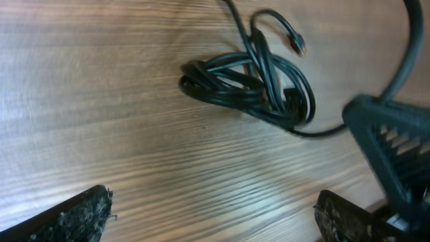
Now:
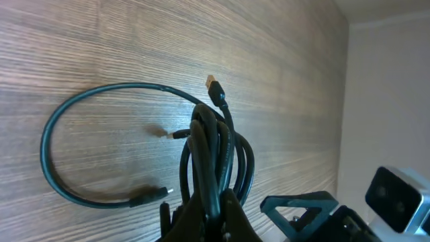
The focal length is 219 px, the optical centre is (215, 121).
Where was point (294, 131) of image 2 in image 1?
[393, 61]
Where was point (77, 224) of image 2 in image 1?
[113, 159]
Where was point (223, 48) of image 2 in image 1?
out of view
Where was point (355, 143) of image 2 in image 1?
out of view
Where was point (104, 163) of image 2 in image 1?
[129, 99]
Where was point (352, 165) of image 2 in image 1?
out of view
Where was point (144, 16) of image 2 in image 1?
out of view
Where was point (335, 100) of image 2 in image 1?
out of view
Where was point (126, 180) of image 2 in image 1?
[157, 118]
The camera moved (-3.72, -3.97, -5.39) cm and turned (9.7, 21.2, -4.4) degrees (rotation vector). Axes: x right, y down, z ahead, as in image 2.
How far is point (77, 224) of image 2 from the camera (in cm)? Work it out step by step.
Match in image 1: (113, 159)
Lens distortion: small
With the camera's turn undone = (113, 159) rotated by (-9.7, -21.2, 4.4) degrees = (-29, 203)
Parallax in x = -29 − 77 = -106 px
Pixels from centre = -29 − 215 = -244 px
Depth = (focal length × move right − pixels from centre × move ahead) / parallax = (219 × (-3.72) − (-244) × (-5.39)) / (-106) = (-814.68 − 1315.16) / (-106) = -2129.84 / (-106) = 20.1 cm
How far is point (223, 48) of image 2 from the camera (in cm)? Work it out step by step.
Match in image 1: out of view, so can't triangulate
Estimated depth ≈ 33.4 cm
